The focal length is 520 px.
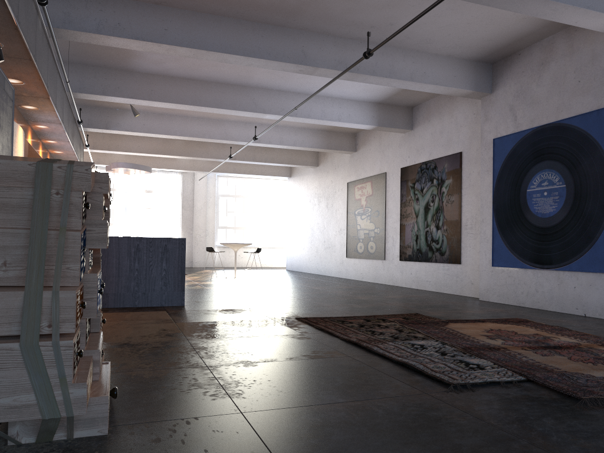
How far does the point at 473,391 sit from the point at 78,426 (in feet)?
7.04

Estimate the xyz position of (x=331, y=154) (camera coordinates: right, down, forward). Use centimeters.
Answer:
(21, -253, 1588)

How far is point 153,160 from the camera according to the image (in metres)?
17.7

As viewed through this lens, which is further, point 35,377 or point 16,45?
point 16,45

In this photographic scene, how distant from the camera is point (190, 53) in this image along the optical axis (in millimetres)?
7104

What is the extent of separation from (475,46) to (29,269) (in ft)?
24.7

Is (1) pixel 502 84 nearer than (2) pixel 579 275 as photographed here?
No

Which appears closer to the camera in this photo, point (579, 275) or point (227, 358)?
point (227, 358)

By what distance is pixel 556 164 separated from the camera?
7.39m

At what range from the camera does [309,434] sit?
7.79 feet

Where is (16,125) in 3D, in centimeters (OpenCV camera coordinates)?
(-405, -148, 687)

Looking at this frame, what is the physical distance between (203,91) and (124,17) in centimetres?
321

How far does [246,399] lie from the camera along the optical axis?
9.55ft

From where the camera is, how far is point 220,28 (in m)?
7.07

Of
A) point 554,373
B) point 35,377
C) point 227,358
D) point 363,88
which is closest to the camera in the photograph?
point 35,377

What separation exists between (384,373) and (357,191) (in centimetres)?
1072

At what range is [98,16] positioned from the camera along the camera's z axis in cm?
651

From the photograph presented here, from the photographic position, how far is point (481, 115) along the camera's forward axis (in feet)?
29.4

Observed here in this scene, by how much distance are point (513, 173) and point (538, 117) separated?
35.8 inches

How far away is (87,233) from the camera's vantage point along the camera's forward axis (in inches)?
107

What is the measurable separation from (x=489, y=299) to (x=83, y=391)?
7.56 metres

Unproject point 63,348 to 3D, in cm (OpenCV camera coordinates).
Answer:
(-103, 44, 207)

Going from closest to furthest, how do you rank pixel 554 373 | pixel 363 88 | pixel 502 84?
pixel 554 373 < pixel 502 84 < pixel 363 88
